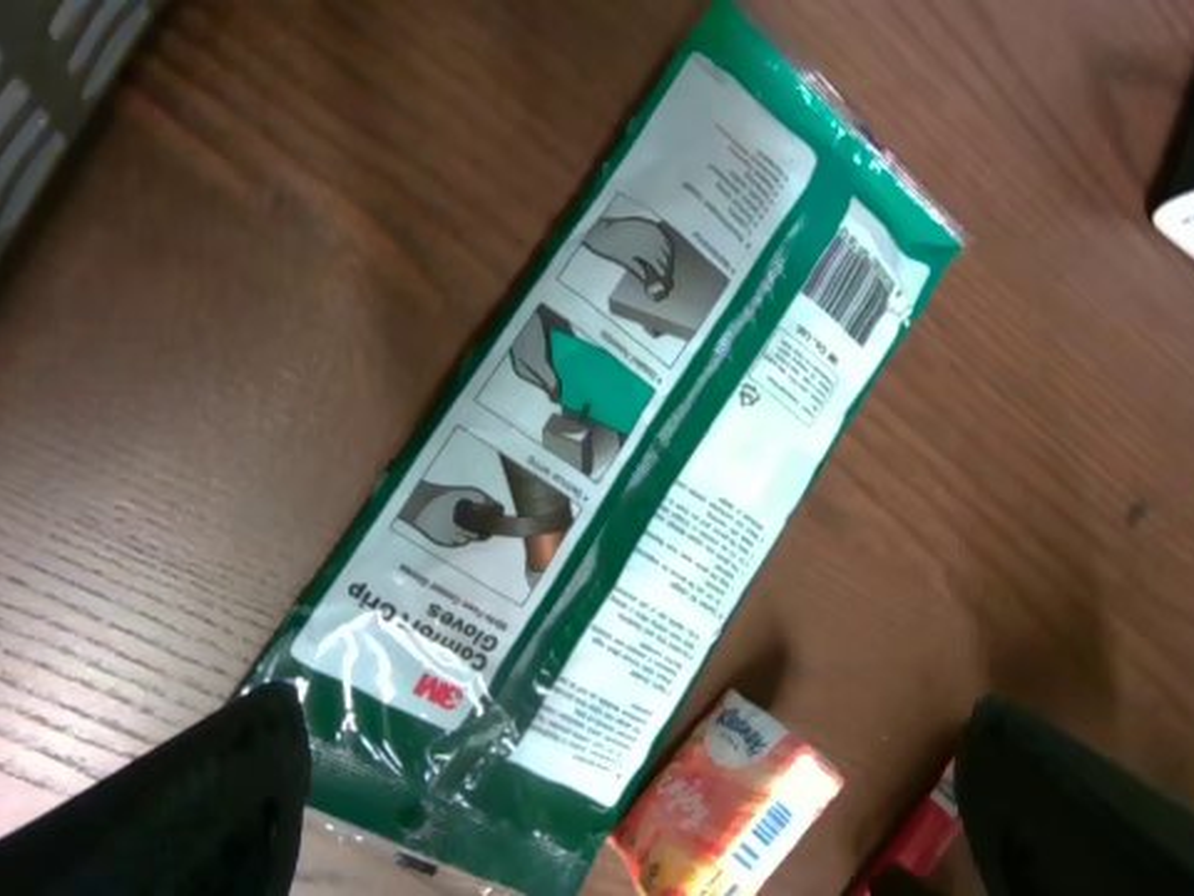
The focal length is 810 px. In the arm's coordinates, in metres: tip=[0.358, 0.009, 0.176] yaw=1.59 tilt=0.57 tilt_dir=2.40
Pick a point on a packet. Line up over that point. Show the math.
Packet: pixel (508, 620)
Going straight down, the gripper lands at: (413, 526)
Offset right in the image ≈ 0.030 m
Offset up in the image ≈ -0.034 m
Image right, in the arm's axes = (cos(yaw), sin(yaw)) = (cos(1.59), sin(1.59)) = (-0.019, 1.000)
Image up, in the arm's axes = (-sin(yaw), cos(yaw)) = (-1.000, -0.019)
Move = offset right × image right + offset up × image up = 0.030 × (-0.019, 1.000) + (-0.034) × (-1.000, -0.019) = (0.033, 0.031) m
Goal = tip + move = (0.358, 0.009) + (0.033, 0.031) = (0.391, 0.040) m
Distance to move = √(0.033² + 0.031²) = 0.045 m
Already lined up (within 0.02 m)? 0.045 ≥ 0.02, so no
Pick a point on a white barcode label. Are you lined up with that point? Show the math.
White barcode label: pixel (849, 287)
Going straight down, the gripper lands at: (413, 526)
Offset right in the image ≈ 0.161 m
Offset up in the image ≈ 0.084 m
Image right, in the arm's axes = (cos(yaw), sin(yaw)) = (cos(1.59), sin(1.59)) = (-0.019, 1.000)
Image up, in the arm's axes = (-sin(yaw), cos(yaw)) = (-1.000, -0.019)
Move = offset right × image right + offset up × image up = 0.161 × (-0.019, 1.000) + 0.084 × (-1.000, -0.019) = (-0.087, 0.159) m
Goal = tip + move = (0.358, 0.009) + (-0.087, 0.159) = (0.271, 0.168) m
Distance to move = √((-0.087)² + 0.159²) = 0.181 m
Lined up (within 0.02 m)? 0.181 ≥ 0.02, so no
